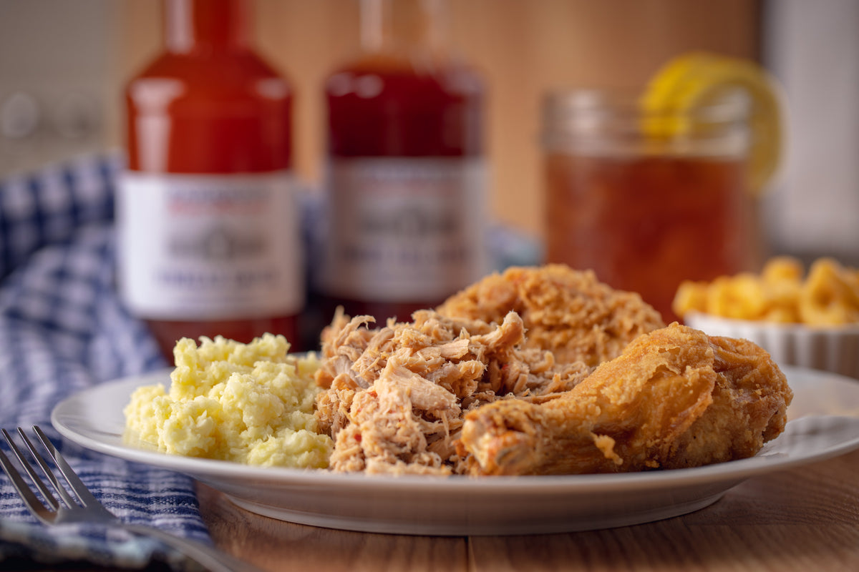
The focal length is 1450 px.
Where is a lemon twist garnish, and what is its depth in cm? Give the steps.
Position in the image: (709, 89)
Opposite edges: (658, 71), (782, 136)
Span in pixels = sqrt((782 - 658)^2 + (136 - 71)^2) = 140 px
Actual span: about 6.3 cm
Distance = focal length * actual span / span in pixels = 1450 * 6.3 / 140 = 65.2 cm
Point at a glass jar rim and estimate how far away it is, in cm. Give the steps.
Position in the image: (636, 108)
Opposite edges: (542, 103), (749, 108)
Span in pixels = sqrt((749 - 542)^2 + (108 - 103)^2) = 207 px
Actual span: about 9.3 cm
Distance = focal length * actual span / span in pixels = 1450 * 9.3 / 207 = 65.1 cm
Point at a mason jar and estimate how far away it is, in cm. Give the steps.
Position in the image: (648, 191)
Opposite edges: (542, 138), (759, 246)
Span in pixels = sqrt((759 - 542)^2 + (246 - 138)^2) = 242 px
Actual span: about 10.8 cm
Distance = focal length * actual span / span in pixels = 1450 * 10.8 / 242 = 64.7 cm
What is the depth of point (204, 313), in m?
0.62
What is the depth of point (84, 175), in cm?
71.7
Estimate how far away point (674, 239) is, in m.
0.64
